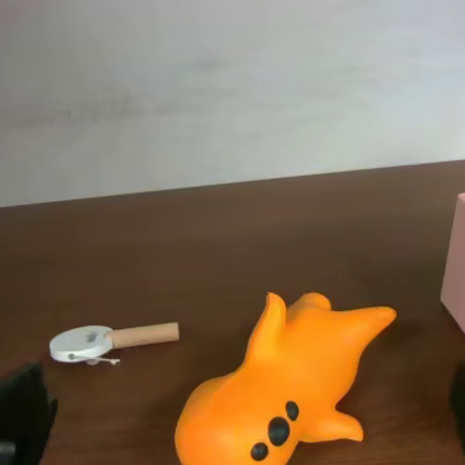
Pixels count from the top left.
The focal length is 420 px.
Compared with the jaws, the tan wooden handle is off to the left.
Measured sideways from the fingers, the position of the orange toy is 3mm right.
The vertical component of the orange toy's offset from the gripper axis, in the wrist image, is 103mm down.
